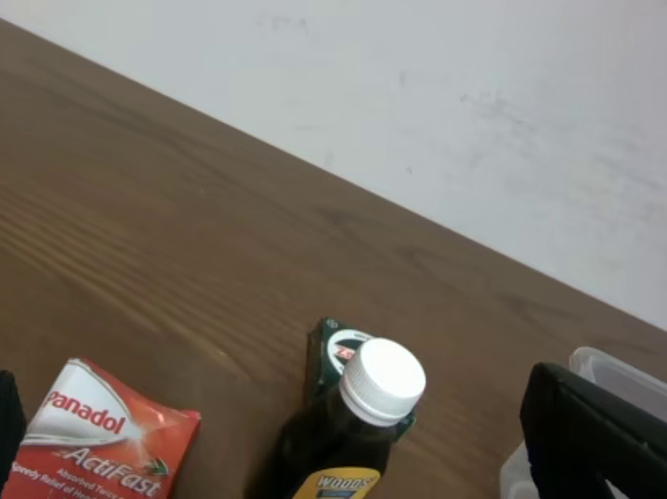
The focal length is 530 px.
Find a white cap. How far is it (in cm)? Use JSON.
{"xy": [384, 379], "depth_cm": 20.3}
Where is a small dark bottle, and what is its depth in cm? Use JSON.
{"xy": [330, 455], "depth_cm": 21.6}
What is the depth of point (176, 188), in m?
0.481
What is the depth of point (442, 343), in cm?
42.4
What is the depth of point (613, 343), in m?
0.522
